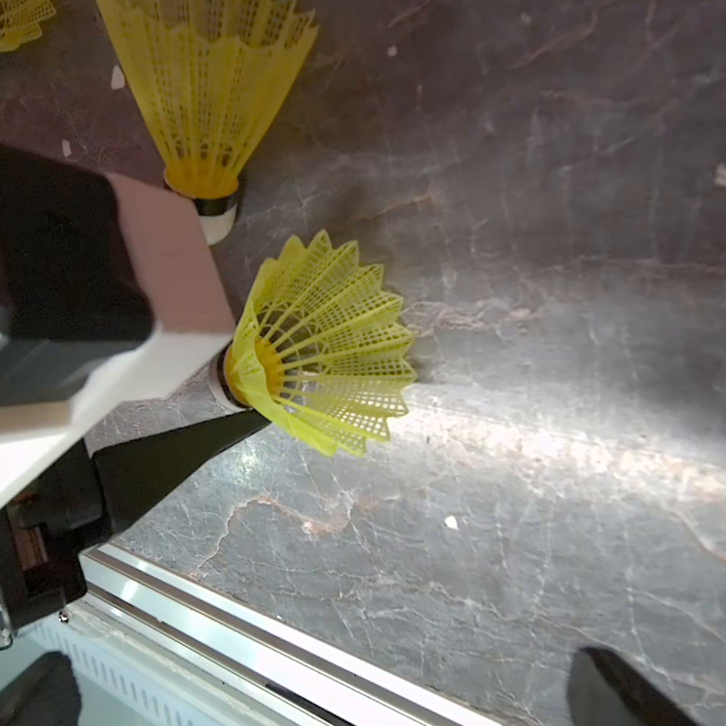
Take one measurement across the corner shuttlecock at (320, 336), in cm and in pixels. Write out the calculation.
Physical size ≈ 6.2 cm
Edge pixels: (249, 294), (404, 386)
Size in pixels = √((404 - 249)² + (386 - 294)²) = 180 px
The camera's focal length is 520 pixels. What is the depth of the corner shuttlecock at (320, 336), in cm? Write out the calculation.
Depth = focal length × physical size / size in pixels = 520 × 6.2 / 180 = 17.9 cm
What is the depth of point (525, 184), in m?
0.15
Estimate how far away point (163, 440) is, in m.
0.16
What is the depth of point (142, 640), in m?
0.34
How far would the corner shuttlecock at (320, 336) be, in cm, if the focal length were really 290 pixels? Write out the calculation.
Depth = focal length × physical size / size in pixels = 290 × 6.2 / 180 = 10.0 cm
